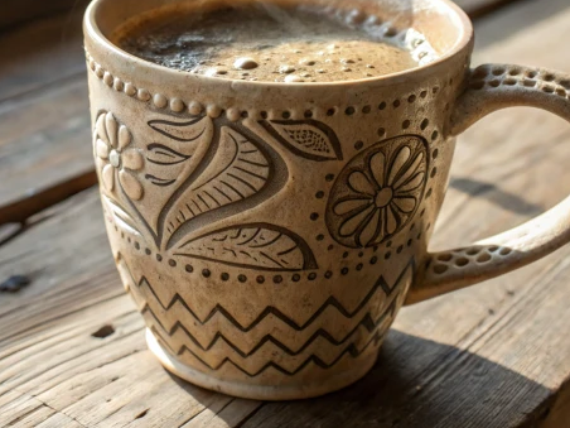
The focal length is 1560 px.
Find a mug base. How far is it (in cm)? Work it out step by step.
Pixel: (257, 386)
Edge pixels: (162, 364), (358, 379)
Size in the image = sqrt((358 - 162)^2 + (379 - 364)^2) = 197 px
True size ≈ 4.9 cm
Depth = focal length * true size / size in the image = 1560 * 4.9 / 197 = 38.8 cm
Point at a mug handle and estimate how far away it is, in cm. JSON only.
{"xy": [550, 221], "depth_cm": 38.3}
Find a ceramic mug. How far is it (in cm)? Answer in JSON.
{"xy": [304, 178], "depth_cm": 34.9}
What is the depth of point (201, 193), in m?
0.35
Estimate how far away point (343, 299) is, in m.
0.37
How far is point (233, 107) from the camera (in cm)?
34.3
